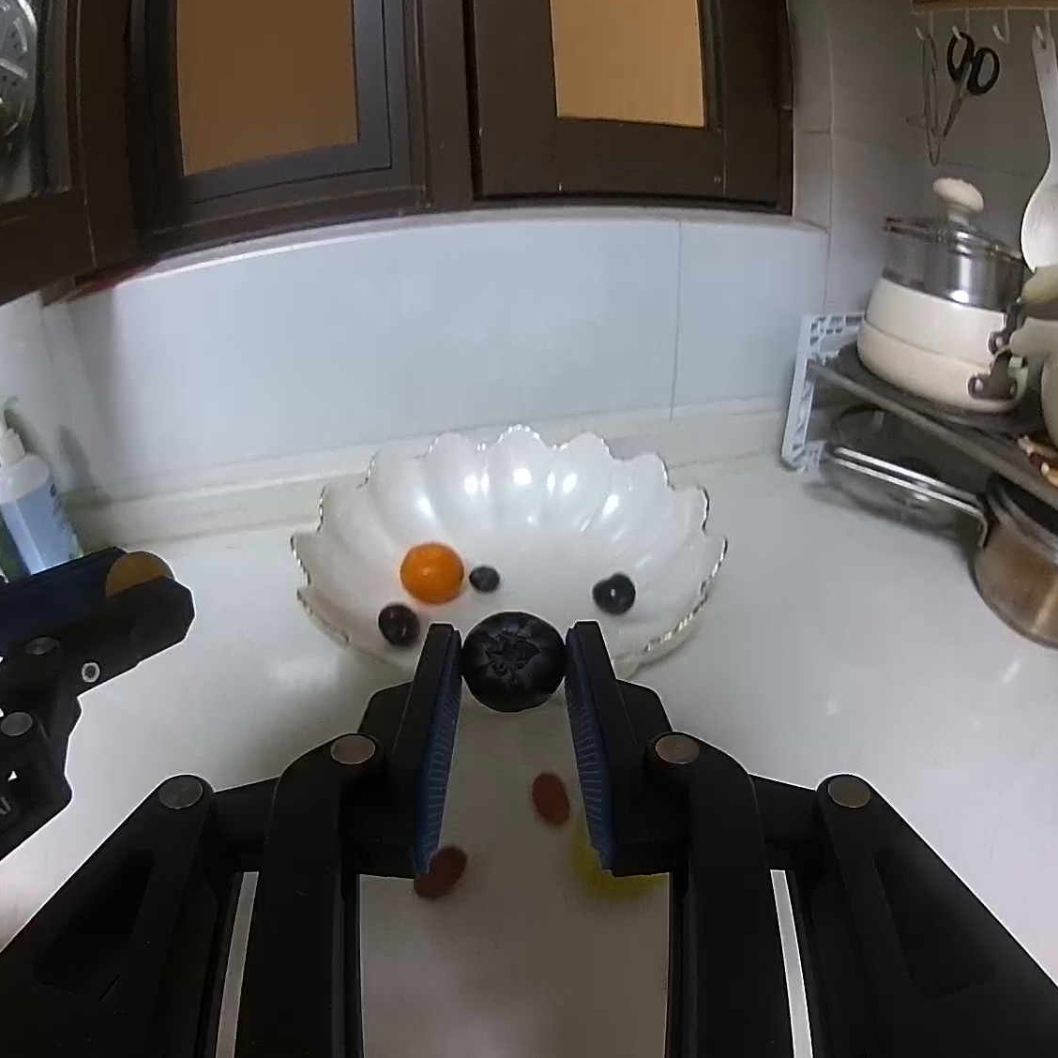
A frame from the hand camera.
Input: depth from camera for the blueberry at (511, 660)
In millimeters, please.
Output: Around 115mm.
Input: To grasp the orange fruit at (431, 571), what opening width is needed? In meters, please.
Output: 0.046m
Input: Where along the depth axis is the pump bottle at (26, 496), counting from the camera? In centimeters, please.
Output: I'd say 36.0cm.
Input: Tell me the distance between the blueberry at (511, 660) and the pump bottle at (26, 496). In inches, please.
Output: That's roughly 18.8in.
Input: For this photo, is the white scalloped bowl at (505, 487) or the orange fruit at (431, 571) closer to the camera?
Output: That would be the orange fruit.
